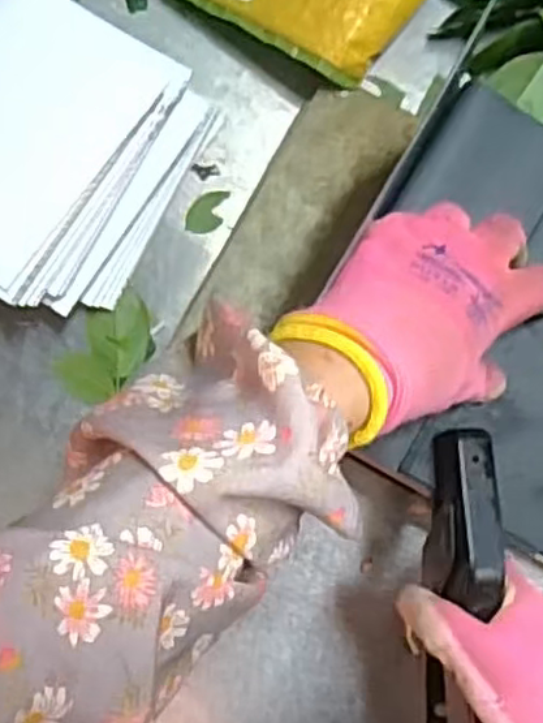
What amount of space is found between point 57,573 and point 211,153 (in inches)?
15.89

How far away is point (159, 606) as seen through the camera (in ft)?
0.823

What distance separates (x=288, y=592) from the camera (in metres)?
0.557

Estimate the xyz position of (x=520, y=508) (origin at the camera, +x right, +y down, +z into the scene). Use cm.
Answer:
(12.9, 7.8, 45.2)

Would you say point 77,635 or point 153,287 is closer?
point 77,635

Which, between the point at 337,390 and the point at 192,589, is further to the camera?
the point at 337,390

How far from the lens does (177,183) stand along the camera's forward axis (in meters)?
0.576

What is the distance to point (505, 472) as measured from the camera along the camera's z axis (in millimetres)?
455

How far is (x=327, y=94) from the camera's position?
570mm

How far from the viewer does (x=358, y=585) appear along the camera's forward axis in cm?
55.8

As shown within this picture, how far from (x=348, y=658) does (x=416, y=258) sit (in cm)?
28.8

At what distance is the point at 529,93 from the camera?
0.488 metres

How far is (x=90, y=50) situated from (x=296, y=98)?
14.0 cm

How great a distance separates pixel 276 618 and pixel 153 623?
12.68 inches

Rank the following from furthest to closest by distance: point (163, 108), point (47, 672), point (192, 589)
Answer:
point (163, 108) → point (192, 589) → point (47, 672)

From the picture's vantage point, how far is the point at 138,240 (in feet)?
1.840

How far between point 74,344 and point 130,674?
36.2cm

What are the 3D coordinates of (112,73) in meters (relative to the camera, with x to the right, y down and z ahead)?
(-0.108, -0.190, 0.570)

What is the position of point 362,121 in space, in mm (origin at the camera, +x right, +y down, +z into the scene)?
(56, -153, 567)

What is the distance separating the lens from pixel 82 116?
570mm

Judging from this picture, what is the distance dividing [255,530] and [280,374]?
5.6 centimetres

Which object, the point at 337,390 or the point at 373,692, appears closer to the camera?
the point at 337,390

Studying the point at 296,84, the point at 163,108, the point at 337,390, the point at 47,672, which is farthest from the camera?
the point at 296,84
